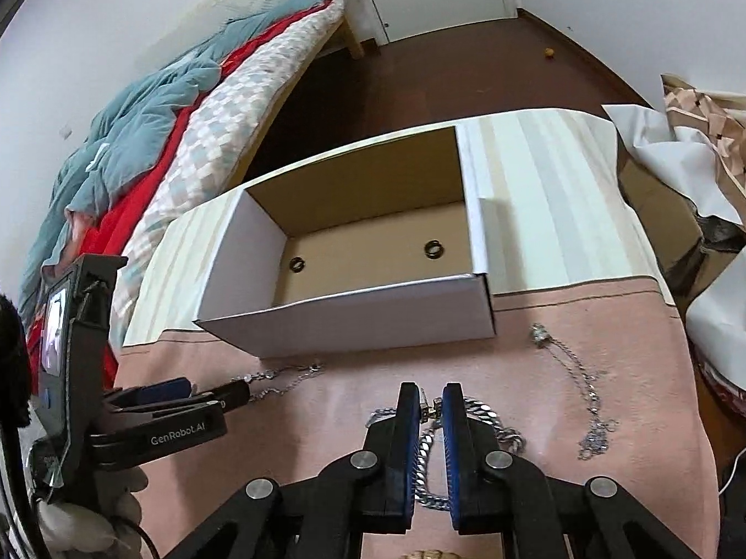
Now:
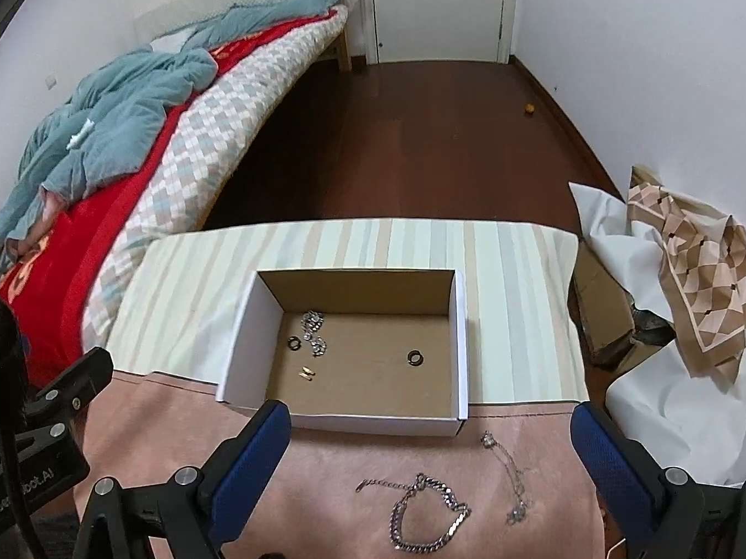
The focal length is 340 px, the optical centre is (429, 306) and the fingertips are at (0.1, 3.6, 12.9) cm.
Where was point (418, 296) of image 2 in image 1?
[425, 175]
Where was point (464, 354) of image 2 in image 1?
[480, 212]
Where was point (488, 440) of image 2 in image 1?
[539, 334]
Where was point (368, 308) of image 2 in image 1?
[376, 207]
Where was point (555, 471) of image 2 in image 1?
[642, 374]
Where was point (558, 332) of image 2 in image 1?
[609, 199]
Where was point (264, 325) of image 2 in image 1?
[257, 246]
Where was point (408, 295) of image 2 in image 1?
[416, 179]
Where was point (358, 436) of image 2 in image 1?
[371, 354]
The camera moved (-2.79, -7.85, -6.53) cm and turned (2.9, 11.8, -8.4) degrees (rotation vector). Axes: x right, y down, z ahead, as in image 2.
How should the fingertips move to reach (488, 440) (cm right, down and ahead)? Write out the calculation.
Match in image 1: (539, 334)
Lens distortion: too large to triangulate
Estimated depth ≈ 26.4 cm
Right of the camera ≈ 4.9 cm
Down from the camera ≈ 11.1 cm
From the fingertips = (right, down, depth) - fingertips = (4.9, 11.1, 26.4) - (0.1, 3.6, 12.9) = (4.8, 7.5, 13.5) cm
If I closed now, would that point be between the fingertips? no
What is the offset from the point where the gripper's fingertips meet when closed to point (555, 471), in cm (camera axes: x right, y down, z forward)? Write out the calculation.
Match in image 1: (642, 374)
Lens distortion: too large to triangulate
Estimated depth ≈ 25.2 cm
Right of the camera ≈ 10.8 cm
Down from the camera ≈ 14.2 cm
From the fingertips = (right, down, depth) - fingertips = (10.8, 14.2, 25.2) - (0.1, 3.6, 12.9) = (10.7, 10.6, 12.3) cm
If I closed now, would that point be between the fingertips? no
